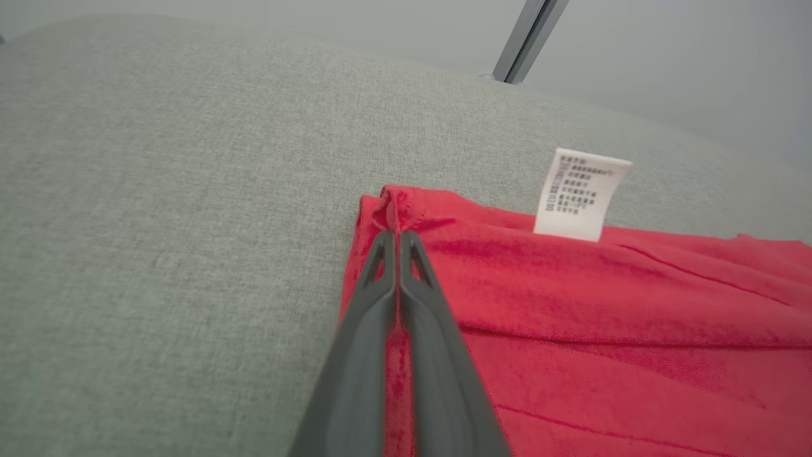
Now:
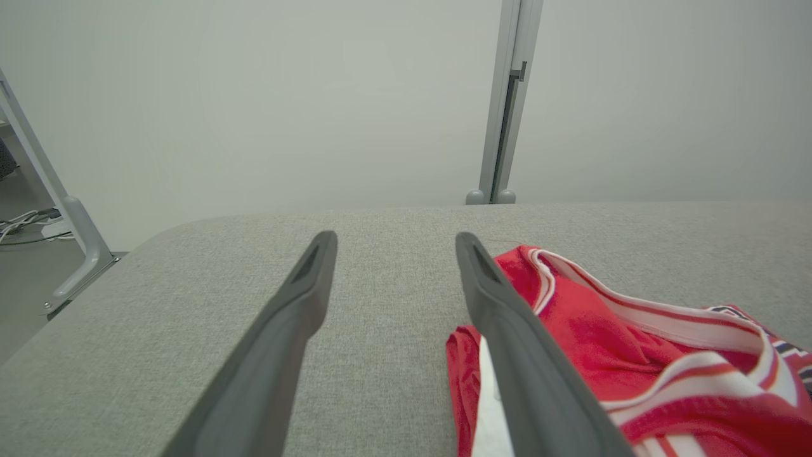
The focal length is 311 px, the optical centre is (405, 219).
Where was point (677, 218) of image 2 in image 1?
[726, 156]
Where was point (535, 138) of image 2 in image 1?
[579, 25]
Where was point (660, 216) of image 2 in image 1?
[710, 150]
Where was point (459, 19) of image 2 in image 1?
out of view
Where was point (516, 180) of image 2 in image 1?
[537, 75]
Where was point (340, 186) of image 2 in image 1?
[326, 26]
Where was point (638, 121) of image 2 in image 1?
[693, 41]
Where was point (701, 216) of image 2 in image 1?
[746, 162]
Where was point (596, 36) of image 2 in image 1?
out of view
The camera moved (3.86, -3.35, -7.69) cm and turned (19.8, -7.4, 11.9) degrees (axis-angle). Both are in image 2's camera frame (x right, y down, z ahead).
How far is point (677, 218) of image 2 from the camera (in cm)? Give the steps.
Match in image 1: (726, 156)
Lens distortion: too large to triangulate
Depth ≈ 35.1 cm
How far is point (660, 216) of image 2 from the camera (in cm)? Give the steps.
Match in image 1: (710, 150)
Lens distortion: too large to triangulate
Depth ≈ 35.5 cm
